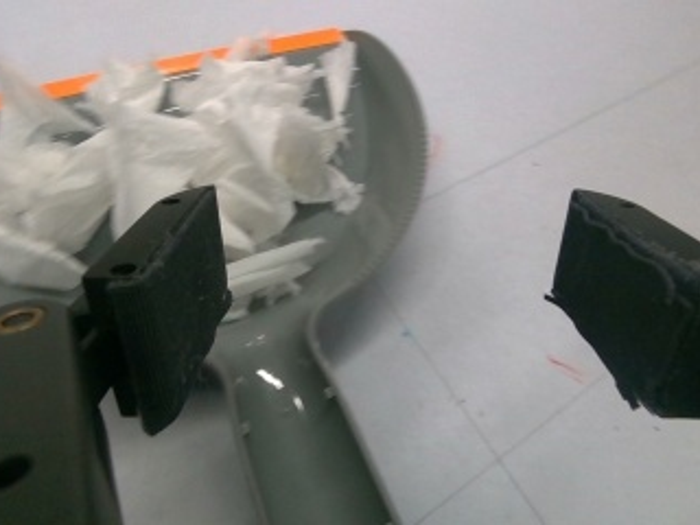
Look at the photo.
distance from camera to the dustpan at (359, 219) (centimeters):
18
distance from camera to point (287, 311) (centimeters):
16
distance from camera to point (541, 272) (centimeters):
18
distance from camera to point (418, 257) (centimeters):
18
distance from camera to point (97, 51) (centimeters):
21
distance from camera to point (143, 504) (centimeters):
13
